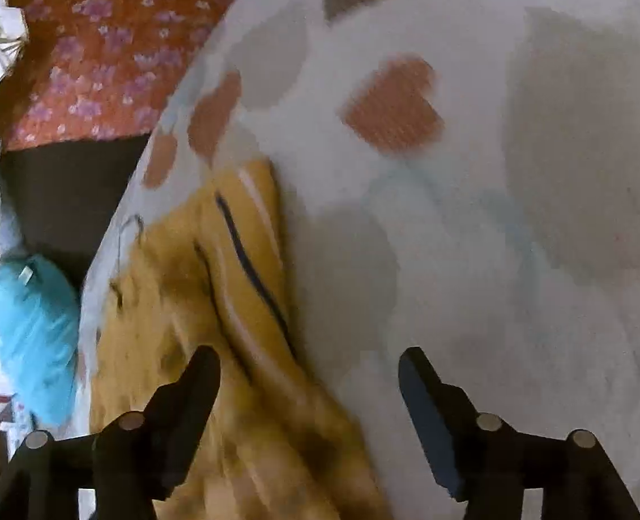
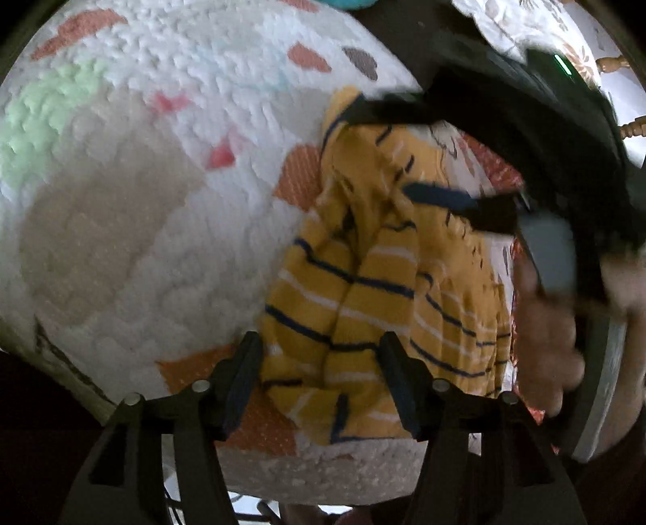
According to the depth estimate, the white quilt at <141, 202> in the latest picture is 9.6cm from the camera.
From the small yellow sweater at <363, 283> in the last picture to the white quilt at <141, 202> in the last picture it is 12.9cm.
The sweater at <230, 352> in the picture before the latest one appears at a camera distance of 18.7cm.
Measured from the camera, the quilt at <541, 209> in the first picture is 11.4cm away.
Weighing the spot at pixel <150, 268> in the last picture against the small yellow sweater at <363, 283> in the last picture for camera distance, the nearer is the spot at pixel <150, 268> in the last picture.
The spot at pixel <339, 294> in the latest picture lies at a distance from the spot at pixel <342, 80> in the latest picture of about 24.9cm.
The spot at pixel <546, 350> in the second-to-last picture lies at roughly 10.5cm from the camera.
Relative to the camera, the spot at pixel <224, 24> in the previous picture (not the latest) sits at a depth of 31.4cm.
